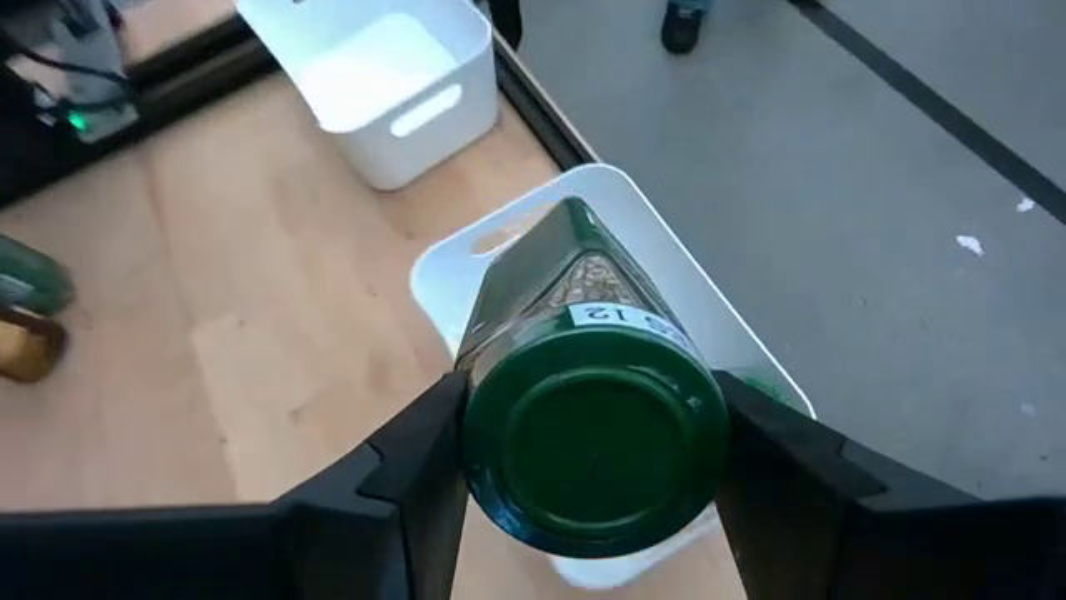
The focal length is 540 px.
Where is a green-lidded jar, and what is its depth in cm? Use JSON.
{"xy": [597, 417], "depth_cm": 8.4}
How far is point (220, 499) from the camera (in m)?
0.345
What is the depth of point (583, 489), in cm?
8.7
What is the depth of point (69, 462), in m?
0.368
